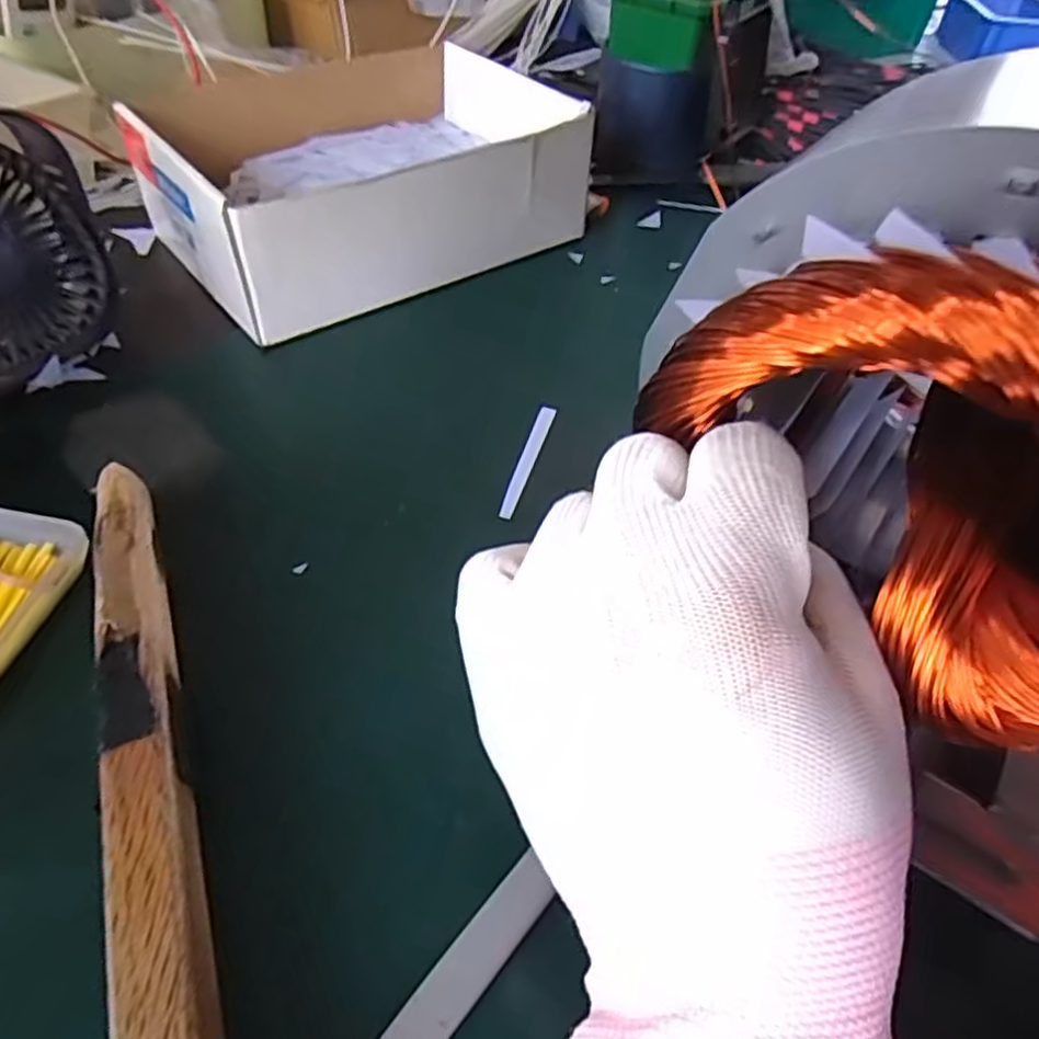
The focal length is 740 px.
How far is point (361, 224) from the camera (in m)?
0.425
